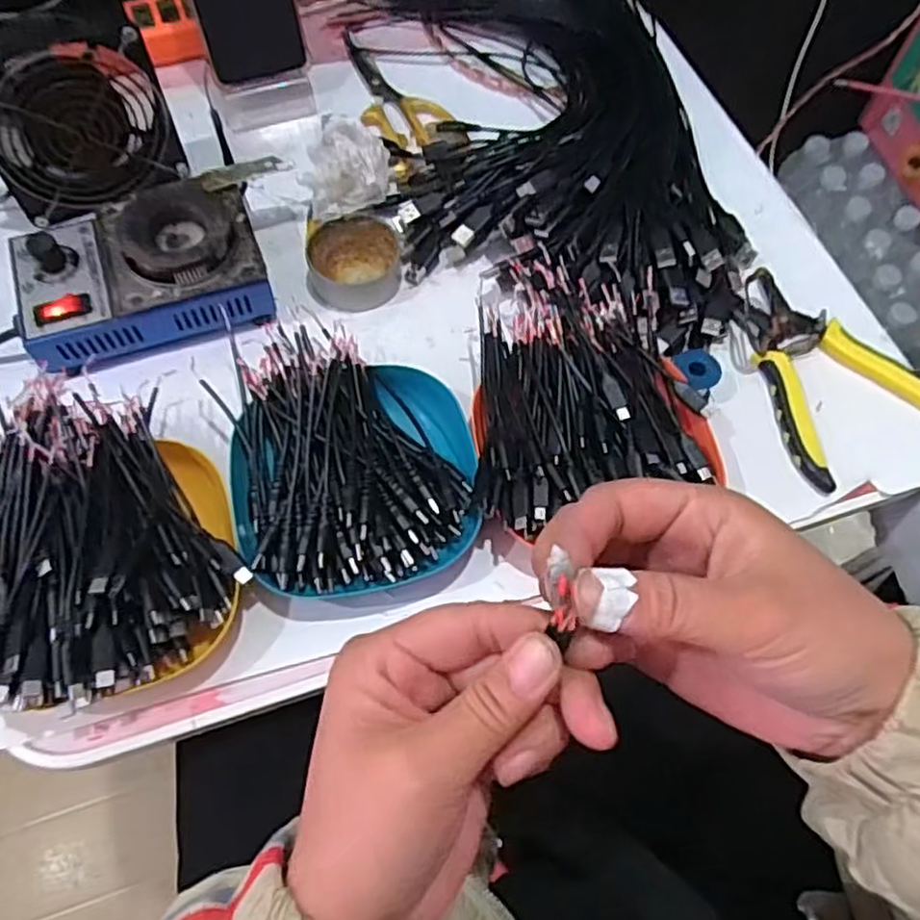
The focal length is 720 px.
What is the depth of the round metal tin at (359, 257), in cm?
50.4
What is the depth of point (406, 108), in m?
0.586
